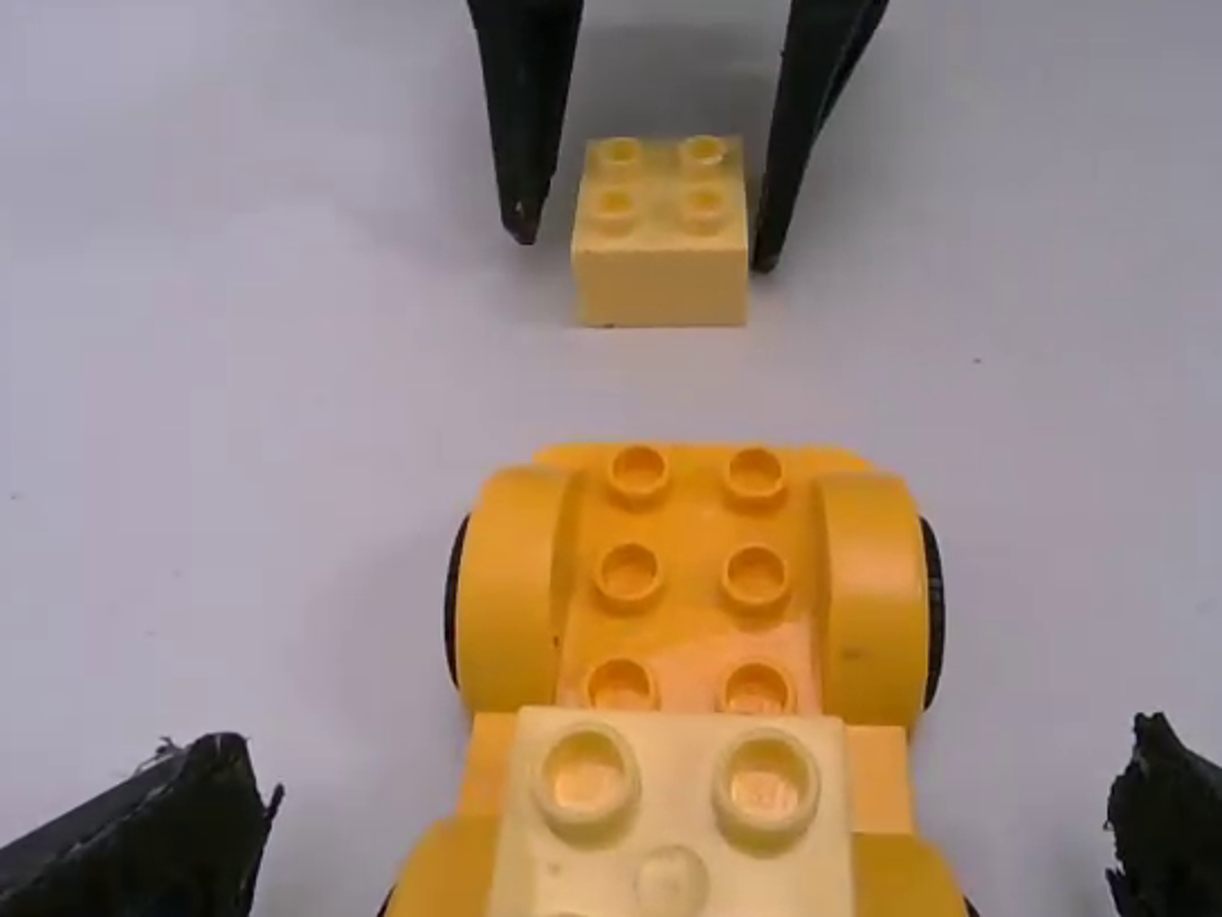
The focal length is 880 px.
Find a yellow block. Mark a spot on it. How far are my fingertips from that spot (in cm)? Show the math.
Where the fingertips would meet: at (681, 787), depth ~ 9.5 cm
Yellow block: at (661, 230), depth ~ 15.9 cm
Ahead = object depth - fingertip depth = 15.9 - 9.5 = 6.4 cm
Right of the fingertips ~ -0.3 cm
Down from the fingertips ~ -7.8 cm
Straight-line distance = sqrt(ahead**2 + right**2 + down**2) = sqrt(6.4**2 + (-0.3)**2 + (-7.8)**2) = 10.1 cm
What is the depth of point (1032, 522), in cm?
14.2
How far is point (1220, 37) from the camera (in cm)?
23.2
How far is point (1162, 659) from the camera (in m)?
0.128
